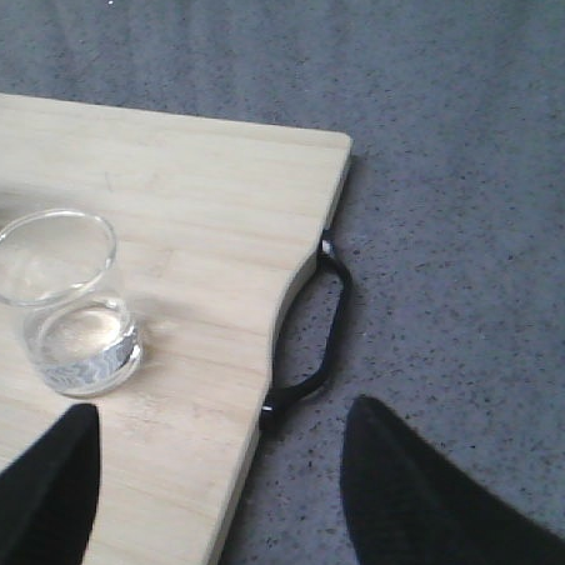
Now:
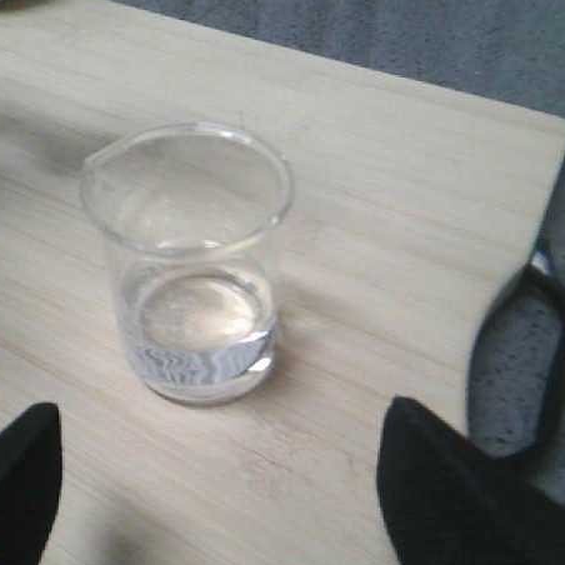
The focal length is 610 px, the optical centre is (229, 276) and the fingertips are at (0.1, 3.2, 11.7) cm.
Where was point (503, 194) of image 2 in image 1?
[299, 202]
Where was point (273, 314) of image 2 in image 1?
[130, 322]
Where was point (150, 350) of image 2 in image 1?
[54, 368]
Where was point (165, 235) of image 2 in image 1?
[43, 288]
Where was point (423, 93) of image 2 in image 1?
[242, 131]
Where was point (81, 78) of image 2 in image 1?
out of view
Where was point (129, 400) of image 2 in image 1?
[46, 404]
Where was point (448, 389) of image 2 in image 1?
[259, 349]
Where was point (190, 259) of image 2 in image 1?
[64, 301]
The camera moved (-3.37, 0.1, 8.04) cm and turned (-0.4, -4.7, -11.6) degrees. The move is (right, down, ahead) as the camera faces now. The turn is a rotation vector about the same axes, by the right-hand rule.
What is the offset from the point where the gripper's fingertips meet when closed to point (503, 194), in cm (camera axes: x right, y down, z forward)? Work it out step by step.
Match in image 1: (299, 202)
Lens distortion: small
Without the rotation = (299, 202) rotated by (0.4, 4.7, 11.6) degrees = (364, 218)
Shift in x = 364 - 503 = -139 px
Pixels from centre = 364 - 229 = 135 px
Depth = (focal length × move right - pixels from centre × move ahead) / shift = (610 × (-3.37) - 135 × 8.04) / (-139) = (-2055.7 - 1085.4) / (-139) = -3141.1 / (-139) = 22.6 cm
Right of the camera = (x - centre x) × depth / focal length = (503 - 229) × 22.6 / 610 = 10.2 cm
Down from the camera = (y - centre y) × depth / focal length = (194 - 276) × 22.6 / 610 = -3.0 cm
From the fingertips = (right, down, depth) - fingertips = (10.2, -3.0, 22.6) - (0.1, 3.2, 11.7) = (10.1, -6.2, 10.9) cm
Between the fingers? no
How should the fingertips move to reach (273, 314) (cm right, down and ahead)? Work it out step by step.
Match in image 1: (130, 322)
Lens distortion: small
Without the rotation = (130, 322) rotated by (0.4, 4.7, 11.6) degrees = (174, 302)
Shift in x = 174 - 273 = -99 px
Pixels from centre = 174 - 229 = -55 px
Depth = (focal length × move right - pixels from centre × move ahead) / shift = (610 × (-3.37) - (-55) × 8.04) / (-99) = (-2055.7 - (-442.2)) / (-99) = -1613.5 / (-99) = 16.3 cm
Right of the camera = (x - centre x) × depth / focal length = (273 - 229) × 16.3 / 610 = 1.2 cm
Down from the camera = (y - centre y) × depth / focal length = (314 - 276) × 16.3 / 610 = 1.0 cm
From the fingertips = (right, down, depth) - fingertips = (1.2, 1.0, 16.3) - (0.1, 3.2, 11.7) = (1.1, -2.2, 4.6) cm
Between the fingers? no
